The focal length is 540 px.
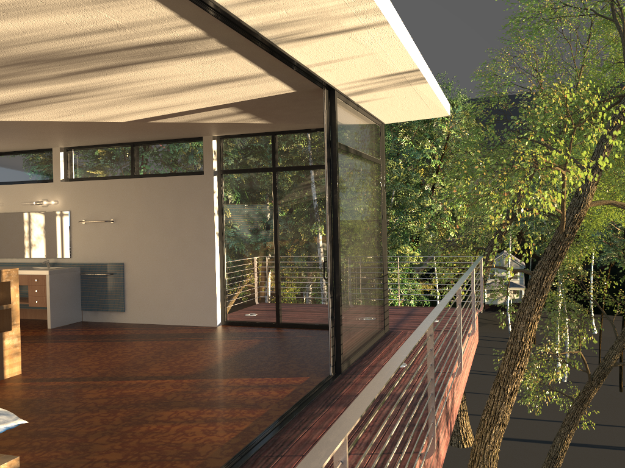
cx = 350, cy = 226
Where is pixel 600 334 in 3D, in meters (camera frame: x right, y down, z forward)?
(21.26, 9.26, 45.77)

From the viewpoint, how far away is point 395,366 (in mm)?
2106

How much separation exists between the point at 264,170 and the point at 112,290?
9.07ft

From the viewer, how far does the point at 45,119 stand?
422 centimetres

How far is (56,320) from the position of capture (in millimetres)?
7167

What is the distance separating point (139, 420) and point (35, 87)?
2335 mm

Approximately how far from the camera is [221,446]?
325 cm

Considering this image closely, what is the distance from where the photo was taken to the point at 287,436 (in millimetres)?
3351

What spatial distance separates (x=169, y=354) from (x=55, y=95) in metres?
2.88

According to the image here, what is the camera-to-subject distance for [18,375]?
16.0 feet

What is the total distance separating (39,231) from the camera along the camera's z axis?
25.5 feet

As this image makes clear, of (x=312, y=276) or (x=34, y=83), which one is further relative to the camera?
(x=312, y=276)

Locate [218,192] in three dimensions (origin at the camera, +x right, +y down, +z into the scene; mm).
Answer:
(-1728, -434, 7060)

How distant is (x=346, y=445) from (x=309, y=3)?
2434 millimetres

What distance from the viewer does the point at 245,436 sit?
3.39 metres

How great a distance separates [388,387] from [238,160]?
3845 millimetres

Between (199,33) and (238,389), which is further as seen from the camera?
(238,389)

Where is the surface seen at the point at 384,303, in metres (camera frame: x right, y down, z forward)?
(0.39, 0.90, 6.28)

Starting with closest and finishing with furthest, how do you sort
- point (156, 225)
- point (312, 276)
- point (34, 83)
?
point (34, 83)
point (312, 276)
point (156, 225)

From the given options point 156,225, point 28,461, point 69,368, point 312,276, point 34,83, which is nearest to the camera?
point 28,461

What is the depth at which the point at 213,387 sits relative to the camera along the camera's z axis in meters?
4.42

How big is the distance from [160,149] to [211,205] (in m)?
1.13

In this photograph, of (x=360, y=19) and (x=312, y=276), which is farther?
(x=312, y=276)
